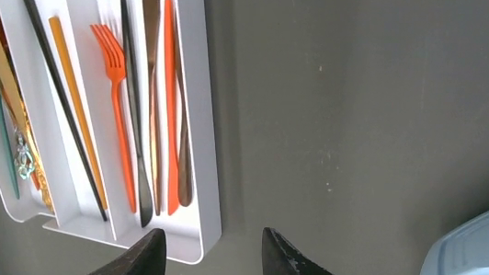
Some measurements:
Question: quick check: the gold utensil at (5, 76) left or right of the tool tip
Reply in plain English.
Answer: Left.

Question: how far ahead of the gripper tips is the gold utensil at (5, 76) along its axis
Reply in plain English.
Answer: 22.6 cm along the approach axis.

